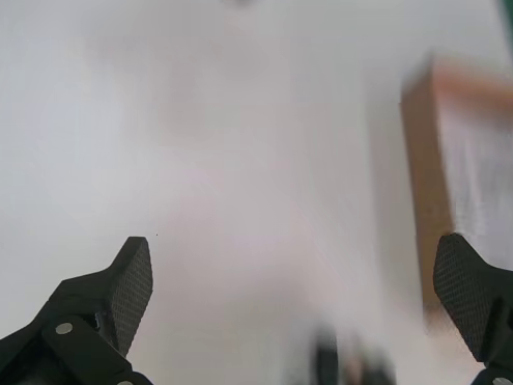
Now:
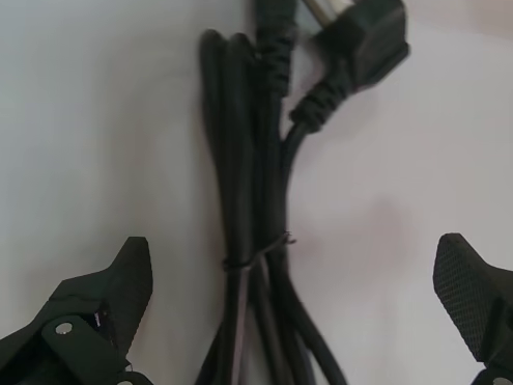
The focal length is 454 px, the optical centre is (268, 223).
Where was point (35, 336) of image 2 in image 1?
on the gripper
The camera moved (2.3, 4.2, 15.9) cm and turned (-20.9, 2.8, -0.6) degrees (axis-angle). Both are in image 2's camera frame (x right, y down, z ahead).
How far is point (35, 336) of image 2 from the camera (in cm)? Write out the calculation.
In image 1: it moves with the camera, so can't triangulate
Estimated depth ≈ 9.8 cm
